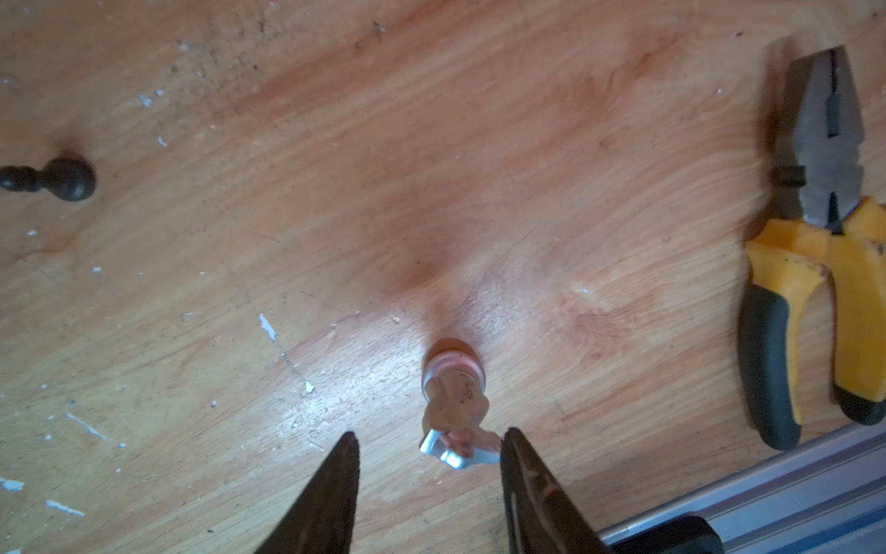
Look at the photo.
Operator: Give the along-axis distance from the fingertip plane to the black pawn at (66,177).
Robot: approximately 58 millimetres
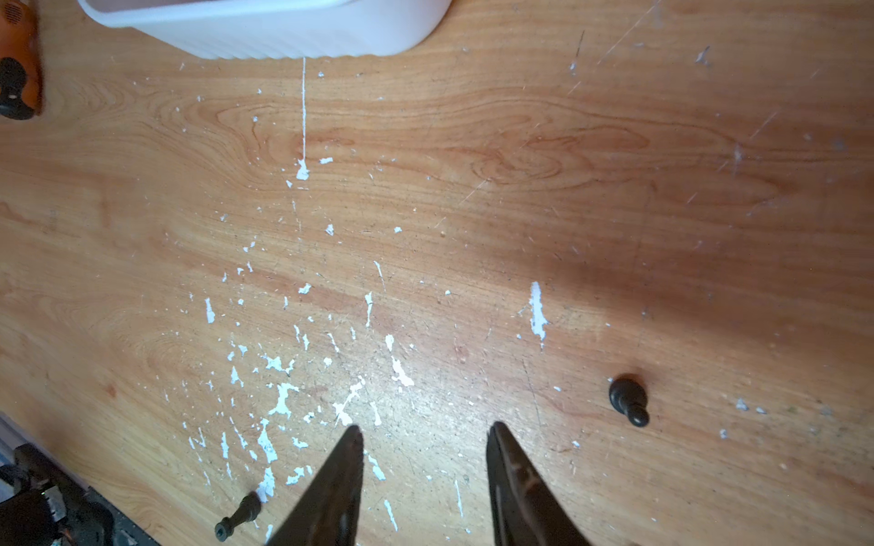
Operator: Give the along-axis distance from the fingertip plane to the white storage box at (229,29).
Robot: approximately 137 millimetres
